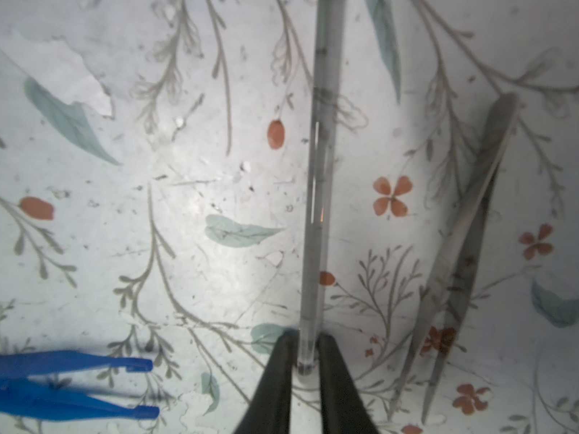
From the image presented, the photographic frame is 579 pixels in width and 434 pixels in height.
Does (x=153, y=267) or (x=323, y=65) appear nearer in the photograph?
(x=323, y=65)

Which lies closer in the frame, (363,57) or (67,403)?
(363,57)

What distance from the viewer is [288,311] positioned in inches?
3.67

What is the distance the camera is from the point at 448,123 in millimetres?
70

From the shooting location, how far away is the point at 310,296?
91 millimetres

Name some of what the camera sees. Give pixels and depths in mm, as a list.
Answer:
- rod (318, 187): 79 mm

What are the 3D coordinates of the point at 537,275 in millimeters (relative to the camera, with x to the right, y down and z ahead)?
(91, 20, 82)

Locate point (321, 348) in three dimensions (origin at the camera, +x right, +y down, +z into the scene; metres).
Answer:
(0.012, 0.044, 0.087)

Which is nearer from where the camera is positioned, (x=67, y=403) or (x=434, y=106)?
(x=434, y=106)

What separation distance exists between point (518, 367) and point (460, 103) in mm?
103

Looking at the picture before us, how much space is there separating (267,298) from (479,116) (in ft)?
0.29

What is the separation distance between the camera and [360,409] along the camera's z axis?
0.06m

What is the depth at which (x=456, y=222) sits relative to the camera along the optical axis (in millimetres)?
79

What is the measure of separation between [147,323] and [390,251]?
0.314 ft

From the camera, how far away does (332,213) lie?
0.08 m

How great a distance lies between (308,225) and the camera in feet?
0.27

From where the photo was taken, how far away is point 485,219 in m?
0.08

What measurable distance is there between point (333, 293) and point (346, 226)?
0.03 m
